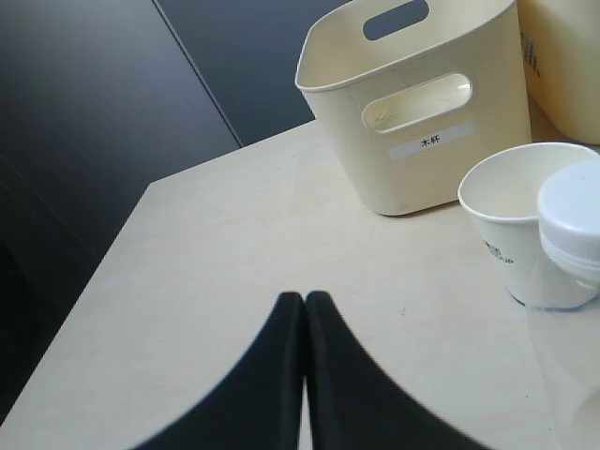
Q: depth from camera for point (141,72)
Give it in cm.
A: 102.4
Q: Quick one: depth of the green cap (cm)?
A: No green cap visible
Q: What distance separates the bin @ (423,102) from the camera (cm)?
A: 56.8
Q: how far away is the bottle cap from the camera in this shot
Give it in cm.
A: 17.7
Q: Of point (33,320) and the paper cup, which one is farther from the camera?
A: point (33,320)
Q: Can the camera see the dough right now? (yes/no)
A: No
